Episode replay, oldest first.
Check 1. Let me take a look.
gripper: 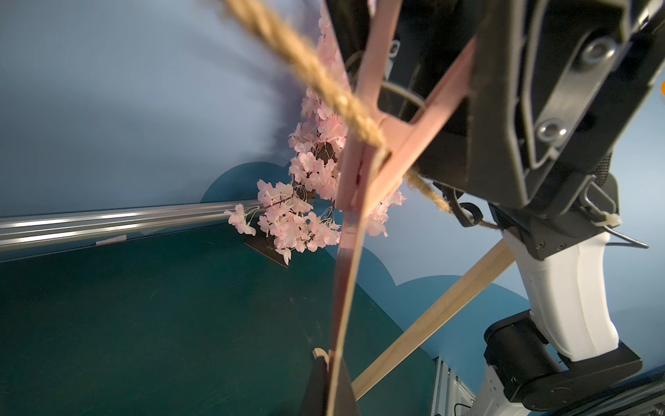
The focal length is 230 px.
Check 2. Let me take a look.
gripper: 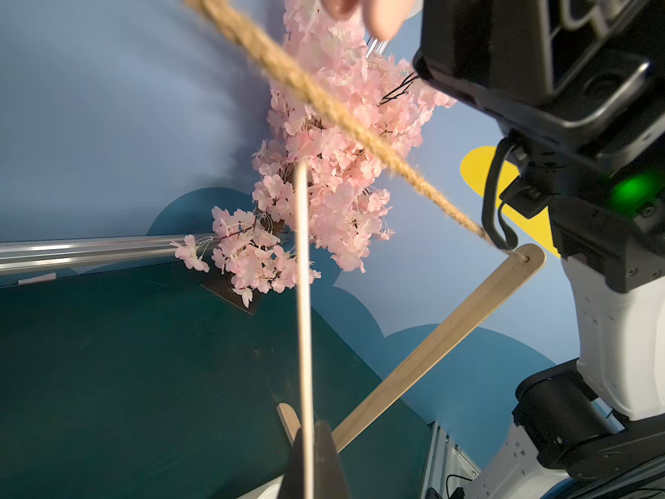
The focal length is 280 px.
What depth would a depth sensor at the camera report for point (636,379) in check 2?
26 cm, roughly.
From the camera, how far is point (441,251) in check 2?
71 cm.
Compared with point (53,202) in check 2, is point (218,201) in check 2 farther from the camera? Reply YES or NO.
YES
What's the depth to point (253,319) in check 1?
The depth is 49 cm.
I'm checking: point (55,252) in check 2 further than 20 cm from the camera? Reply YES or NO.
YES
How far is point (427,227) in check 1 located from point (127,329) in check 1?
roughly 72 cm
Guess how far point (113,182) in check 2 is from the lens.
Roughly 43 cm from the viewpoint.
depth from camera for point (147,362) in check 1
It's roughly 35 cm from the lens.
